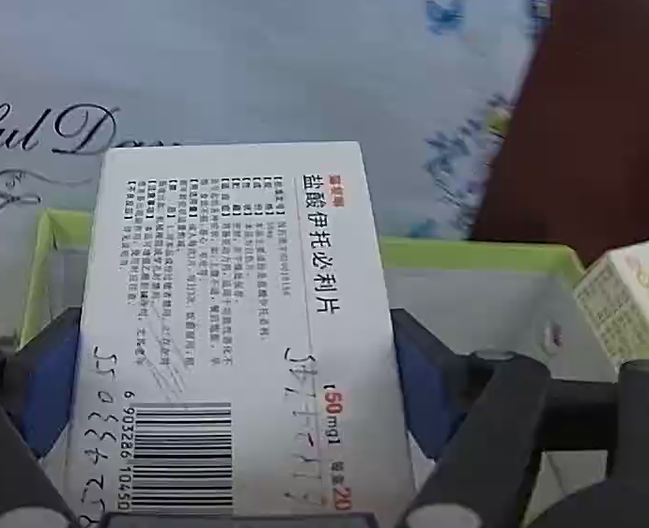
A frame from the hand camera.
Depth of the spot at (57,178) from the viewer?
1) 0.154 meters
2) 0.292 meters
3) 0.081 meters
2)
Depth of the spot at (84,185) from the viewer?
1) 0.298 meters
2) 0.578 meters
1)
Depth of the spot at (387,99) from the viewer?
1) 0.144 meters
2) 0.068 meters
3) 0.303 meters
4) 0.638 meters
3)
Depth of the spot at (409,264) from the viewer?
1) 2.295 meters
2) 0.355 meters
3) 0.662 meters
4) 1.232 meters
2)
